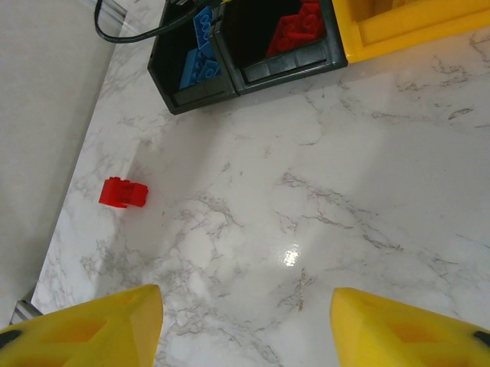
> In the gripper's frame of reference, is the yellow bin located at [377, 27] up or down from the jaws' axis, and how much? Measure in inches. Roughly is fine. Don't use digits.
Up by three inches.
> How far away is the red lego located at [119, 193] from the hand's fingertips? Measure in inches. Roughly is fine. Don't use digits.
Sixteen inches.
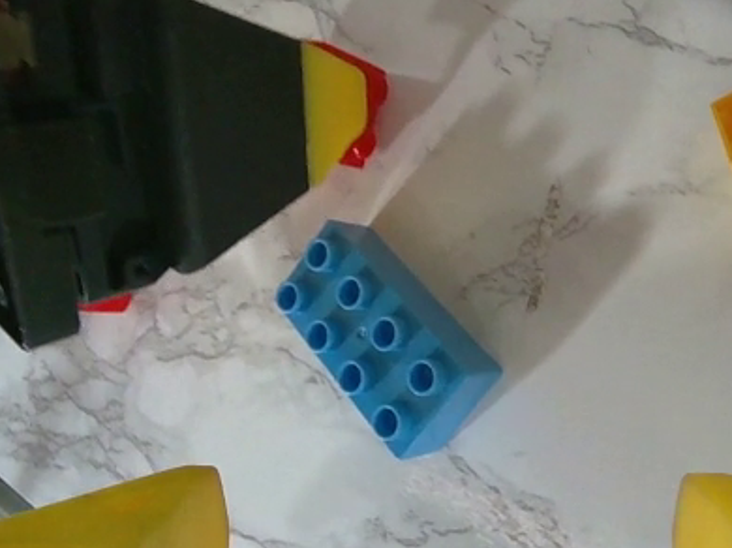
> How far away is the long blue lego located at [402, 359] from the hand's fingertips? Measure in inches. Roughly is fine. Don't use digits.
Four inches.
